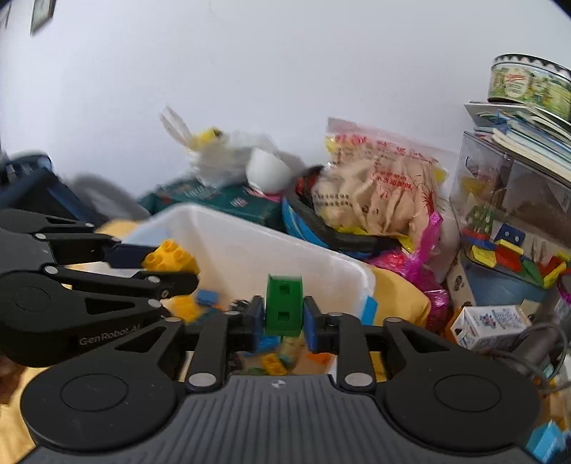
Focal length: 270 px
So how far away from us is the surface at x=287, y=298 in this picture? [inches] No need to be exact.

5 inches.

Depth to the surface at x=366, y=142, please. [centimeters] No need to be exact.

46 centimeters.

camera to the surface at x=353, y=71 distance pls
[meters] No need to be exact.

0.44 meters.

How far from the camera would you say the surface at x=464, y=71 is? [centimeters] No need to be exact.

36 centimeters.

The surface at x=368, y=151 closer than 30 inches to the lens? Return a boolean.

True

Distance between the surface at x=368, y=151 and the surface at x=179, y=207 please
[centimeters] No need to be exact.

33 centimeters.

